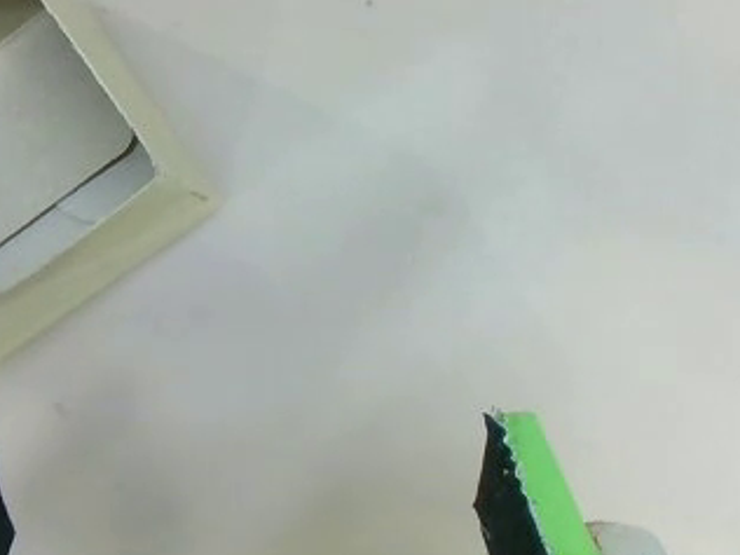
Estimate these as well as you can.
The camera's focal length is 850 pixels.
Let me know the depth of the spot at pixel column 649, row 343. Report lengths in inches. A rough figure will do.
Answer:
~10 in.
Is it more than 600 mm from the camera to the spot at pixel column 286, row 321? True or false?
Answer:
False.
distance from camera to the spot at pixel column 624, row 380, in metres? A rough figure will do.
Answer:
~0.24 m.
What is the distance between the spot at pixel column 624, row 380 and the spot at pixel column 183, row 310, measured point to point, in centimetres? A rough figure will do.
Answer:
~13 cm.
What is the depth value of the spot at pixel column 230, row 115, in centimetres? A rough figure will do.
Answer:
~24 cm.
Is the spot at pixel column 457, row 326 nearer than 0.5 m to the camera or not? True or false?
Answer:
True.
